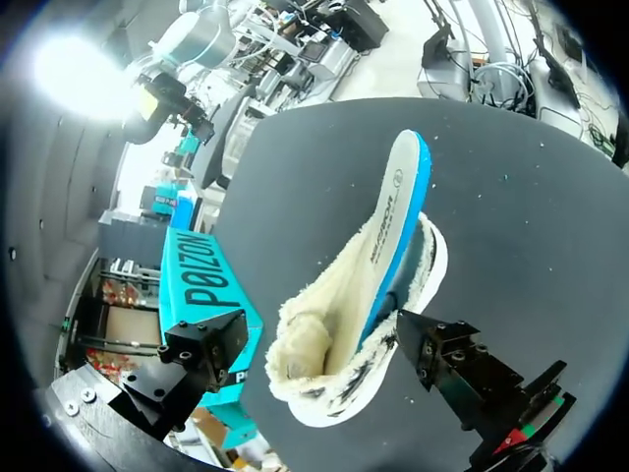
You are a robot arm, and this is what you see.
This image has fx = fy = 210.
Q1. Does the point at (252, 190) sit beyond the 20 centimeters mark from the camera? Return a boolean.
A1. true

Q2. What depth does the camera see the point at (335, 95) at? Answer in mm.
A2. 1468 millimeters

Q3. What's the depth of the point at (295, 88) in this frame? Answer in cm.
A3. 178.2 centimeters

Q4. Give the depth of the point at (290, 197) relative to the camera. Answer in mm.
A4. 337 millimeters

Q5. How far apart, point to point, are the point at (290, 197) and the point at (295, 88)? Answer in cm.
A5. 214.7 centimeters

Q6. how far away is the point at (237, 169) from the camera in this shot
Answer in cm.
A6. 56.8 centimeters

